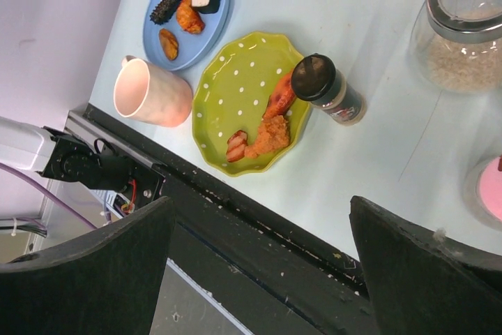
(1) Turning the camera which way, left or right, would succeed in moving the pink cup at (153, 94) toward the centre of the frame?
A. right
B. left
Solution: B.
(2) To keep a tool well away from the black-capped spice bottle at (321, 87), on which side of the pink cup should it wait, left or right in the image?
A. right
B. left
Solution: B.
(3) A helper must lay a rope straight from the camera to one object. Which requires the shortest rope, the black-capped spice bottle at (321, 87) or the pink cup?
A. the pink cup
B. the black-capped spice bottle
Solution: B.
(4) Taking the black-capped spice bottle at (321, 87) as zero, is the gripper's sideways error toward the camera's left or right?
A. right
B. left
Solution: B.
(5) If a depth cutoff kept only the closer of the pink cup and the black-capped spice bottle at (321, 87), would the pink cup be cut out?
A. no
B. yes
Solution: B.
